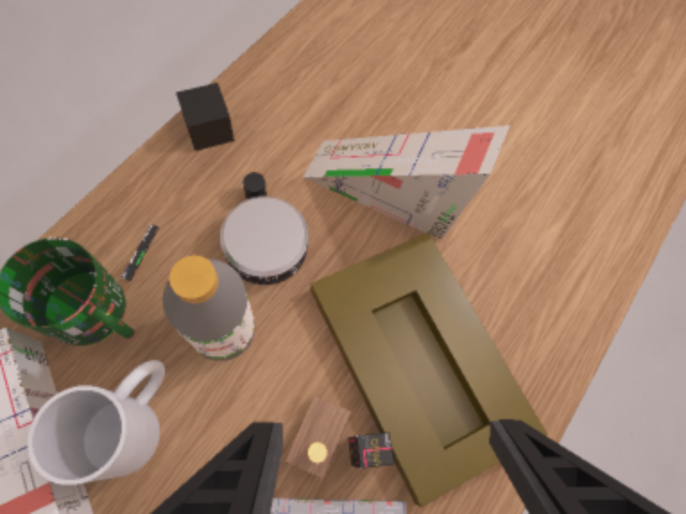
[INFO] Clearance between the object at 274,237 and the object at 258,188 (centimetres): 0.7cm
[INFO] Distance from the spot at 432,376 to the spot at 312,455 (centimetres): 14.3cm
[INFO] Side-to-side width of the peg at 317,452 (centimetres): 1.5cm
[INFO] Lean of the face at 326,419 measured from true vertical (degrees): 90 deg
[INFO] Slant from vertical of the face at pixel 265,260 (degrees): 89 deg
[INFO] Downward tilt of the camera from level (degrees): 68 deg
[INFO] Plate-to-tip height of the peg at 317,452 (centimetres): 3.5cm
